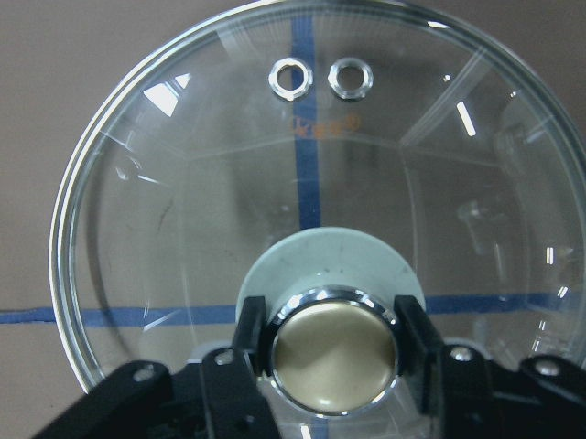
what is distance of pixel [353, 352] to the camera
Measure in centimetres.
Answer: ~12.5 centimetres
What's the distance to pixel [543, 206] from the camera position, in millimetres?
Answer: ~200 millimetres
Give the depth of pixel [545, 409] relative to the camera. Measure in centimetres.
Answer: ~9.1 centimetres
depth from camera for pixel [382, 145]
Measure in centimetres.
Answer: ~19.7 centimetres
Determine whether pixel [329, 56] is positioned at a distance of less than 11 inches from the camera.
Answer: yep
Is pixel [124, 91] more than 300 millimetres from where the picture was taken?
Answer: nope
